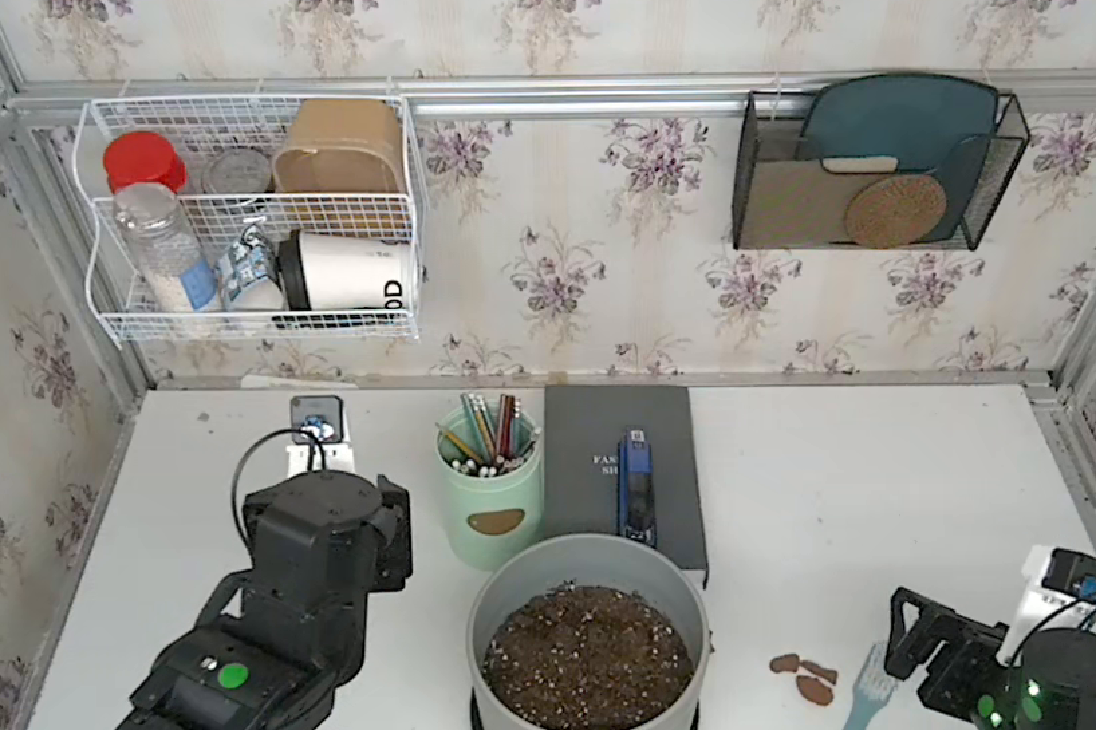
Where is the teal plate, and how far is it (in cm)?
(934, 125), 95.0 cm
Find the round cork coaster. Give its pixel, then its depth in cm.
(887, 213), 99.2 cm
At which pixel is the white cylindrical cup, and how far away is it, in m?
(316, 273), 0.941 m
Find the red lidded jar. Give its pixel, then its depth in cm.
(137, 157), 93.2 cm
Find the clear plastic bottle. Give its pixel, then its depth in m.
(161, 259), 0.922 m
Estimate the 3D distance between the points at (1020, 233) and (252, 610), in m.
0.96
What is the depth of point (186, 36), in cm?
94.5
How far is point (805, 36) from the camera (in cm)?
95.6
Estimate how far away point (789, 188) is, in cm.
96.6
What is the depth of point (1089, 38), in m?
0.95
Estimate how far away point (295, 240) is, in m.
0.93
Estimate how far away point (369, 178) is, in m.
0.93
